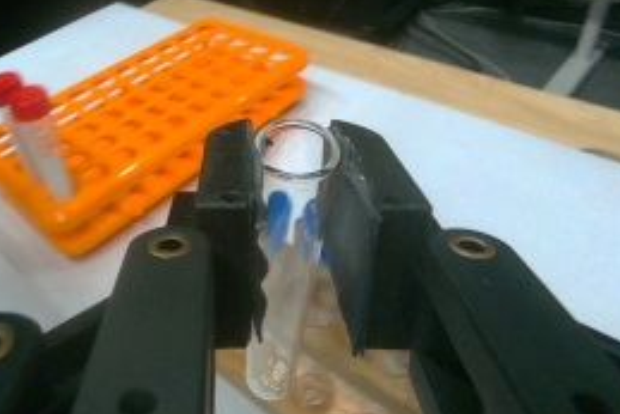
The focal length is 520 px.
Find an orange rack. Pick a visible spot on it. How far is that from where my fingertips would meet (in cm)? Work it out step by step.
Where the fingertips would meet: pixel (279, 168), depth ≈ 11.2 cm
Orange rack: pixel (211, 77), depth ≈ 40.0 cm
Forward = object depth - fingertip depth = 40.0 - 11.2 = 28.8 cm
Right of the fingertips ≈ -2.9 cm
Down from the fingertips ≈ -5.3 cm
Total distance = √(forward² + right² + down²) = √(28.8² + (-2.9)² + (-5.3)²) = 29.4 cm
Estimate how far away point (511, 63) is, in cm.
162.5
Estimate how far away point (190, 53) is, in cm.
44.1
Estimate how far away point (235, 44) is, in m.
0.447
